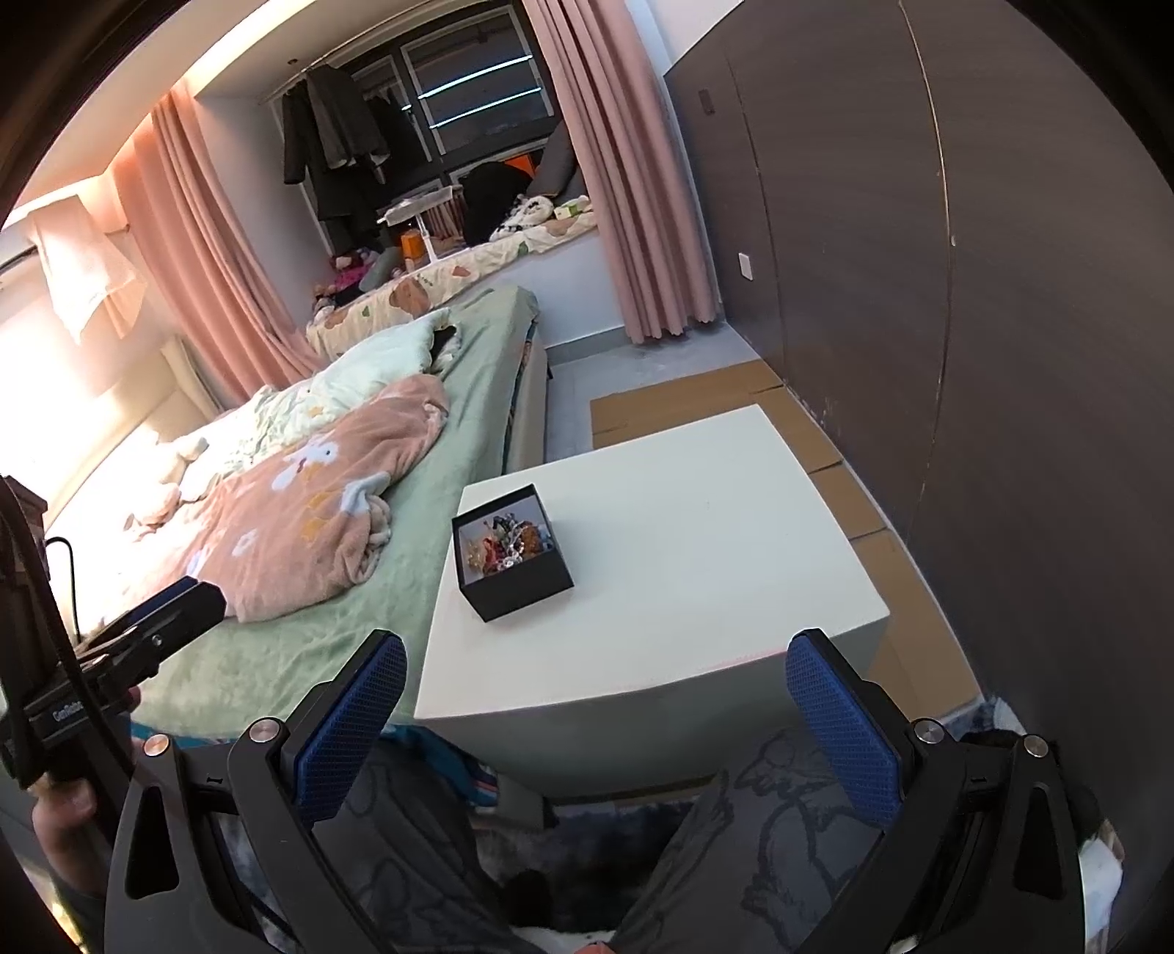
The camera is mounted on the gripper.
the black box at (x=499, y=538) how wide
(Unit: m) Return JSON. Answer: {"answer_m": 0.106}
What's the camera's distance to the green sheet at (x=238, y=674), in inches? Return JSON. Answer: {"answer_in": 18.9}
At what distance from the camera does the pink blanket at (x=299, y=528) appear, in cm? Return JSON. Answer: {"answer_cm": 55.4}
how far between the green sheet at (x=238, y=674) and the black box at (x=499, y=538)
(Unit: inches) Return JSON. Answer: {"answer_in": 18.6}
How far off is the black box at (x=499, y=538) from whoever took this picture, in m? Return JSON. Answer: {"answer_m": 0.482}
